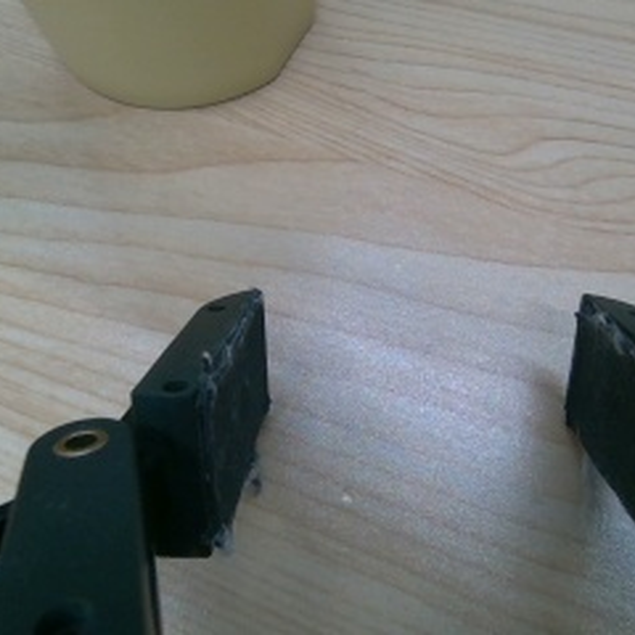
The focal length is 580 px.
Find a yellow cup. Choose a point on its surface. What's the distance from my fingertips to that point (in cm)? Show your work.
Where the fingertips would meet: pixel (417, 350), depth ≈ 11.2 cm
Yellow cup: pixel (165, 54), depth ≈ 13.0 cm
Ahead = object depth - fingertip depth = 13.0 - 11.2 = 1.8 cm
Right of the fingertips ≈ -5.6 cm
Down from the fingertips ≈ -6.6 cm
Straight-line distance = √(ahead² + right² + down²) = √(1.8² + (-5.6)² + (-6.6)²) = 8.8 cm
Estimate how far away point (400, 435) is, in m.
0.10
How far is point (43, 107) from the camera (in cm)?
14.7
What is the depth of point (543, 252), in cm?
12.5
